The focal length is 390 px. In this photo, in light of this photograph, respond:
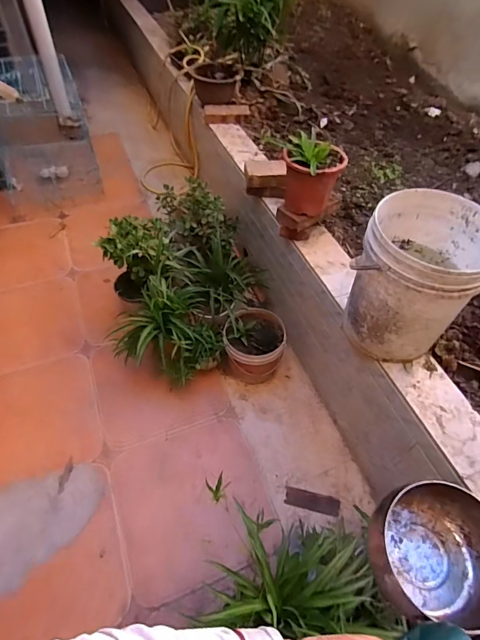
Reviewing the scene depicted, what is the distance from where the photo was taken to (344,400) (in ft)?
4.56

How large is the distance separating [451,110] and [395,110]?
328mm

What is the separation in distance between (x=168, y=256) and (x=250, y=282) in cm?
42.1

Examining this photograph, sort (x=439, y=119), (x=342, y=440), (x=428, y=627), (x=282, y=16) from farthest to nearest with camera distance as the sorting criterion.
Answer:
(x=439, y=119) → (x=282, y=16) → (x=342, y=440) → (x=428, y=627)

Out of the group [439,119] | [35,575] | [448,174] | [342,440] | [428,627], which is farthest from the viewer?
[439,119]

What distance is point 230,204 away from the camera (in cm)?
202.4

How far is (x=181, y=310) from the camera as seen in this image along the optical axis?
145.4cm

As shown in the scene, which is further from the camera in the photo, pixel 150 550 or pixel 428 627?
pixel 150 550

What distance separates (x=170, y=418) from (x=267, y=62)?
78.38 inches

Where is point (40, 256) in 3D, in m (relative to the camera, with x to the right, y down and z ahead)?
(-1.047, -0.335, 2.034)

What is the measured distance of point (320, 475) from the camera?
1.39m

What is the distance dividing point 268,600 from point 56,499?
80.2cm

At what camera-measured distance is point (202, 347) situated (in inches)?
57.41

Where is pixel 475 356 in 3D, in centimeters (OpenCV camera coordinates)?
(67.3, 10.5, 110.6)

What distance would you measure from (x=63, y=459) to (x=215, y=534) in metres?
0.60

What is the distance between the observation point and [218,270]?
5.057 feet

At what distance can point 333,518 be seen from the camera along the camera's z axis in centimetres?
132.0

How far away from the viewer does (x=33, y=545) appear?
3.985 feet

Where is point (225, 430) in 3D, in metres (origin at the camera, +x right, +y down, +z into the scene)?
(-0.056, 0.423, 1.487)

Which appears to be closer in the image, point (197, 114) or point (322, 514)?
point (322, 514)

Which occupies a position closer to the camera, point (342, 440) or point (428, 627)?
point (428, 627)

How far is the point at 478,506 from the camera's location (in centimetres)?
46.3

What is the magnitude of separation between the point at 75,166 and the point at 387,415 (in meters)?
2.27
